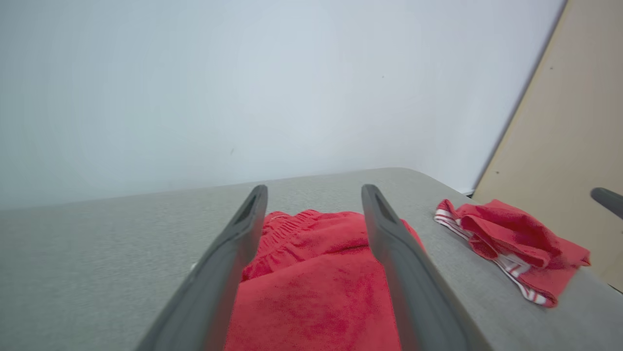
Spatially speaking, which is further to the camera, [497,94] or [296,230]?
[497,94]

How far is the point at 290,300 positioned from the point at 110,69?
1.348 feet

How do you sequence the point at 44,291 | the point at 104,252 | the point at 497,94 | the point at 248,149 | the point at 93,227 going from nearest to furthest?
the point at 44,291 < the point at 104,252 < the point at 93,227 < the point at 248,149 < the point at 497,94

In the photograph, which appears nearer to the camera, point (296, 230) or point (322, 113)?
point (296, 230)

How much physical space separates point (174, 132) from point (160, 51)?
0.13 metres

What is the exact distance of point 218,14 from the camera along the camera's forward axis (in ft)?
1.25

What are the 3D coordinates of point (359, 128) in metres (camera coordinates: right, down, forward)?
(0.135, -0.104, 0.627)

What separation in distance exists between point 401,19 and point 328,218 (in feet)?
1.82

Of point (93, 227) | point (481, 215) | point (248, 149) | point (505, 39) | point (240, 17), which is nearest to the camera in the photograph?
point (93, 227)

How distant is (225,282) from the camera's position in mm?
65

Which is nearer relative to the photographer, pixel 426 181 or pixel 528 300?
pixel 528 300

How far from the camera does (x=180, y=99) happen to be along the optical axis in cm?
40.6

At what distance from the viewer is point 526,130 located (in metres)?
0.81

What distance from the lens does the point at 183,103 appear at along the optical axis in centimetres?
40.9

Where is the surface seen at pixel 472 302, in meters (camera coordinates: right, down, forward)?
(0.162, 0.133, 0.228)

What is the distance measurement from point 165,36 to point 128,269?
34.0 centimetres

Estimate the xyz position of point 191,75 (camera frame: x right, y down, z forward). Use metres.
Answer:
(-0.197, -0.155, 0.399)

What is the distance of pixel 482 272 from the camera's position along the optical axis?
27.1cm

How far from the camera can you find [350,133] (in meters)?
0.62

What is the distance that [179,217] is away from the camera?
263 millimetres

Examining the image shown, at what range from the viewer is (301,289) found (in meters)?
0.15

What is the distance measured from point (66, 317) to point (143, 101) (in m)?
0.33

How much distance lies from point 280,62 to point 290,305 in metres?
0.43
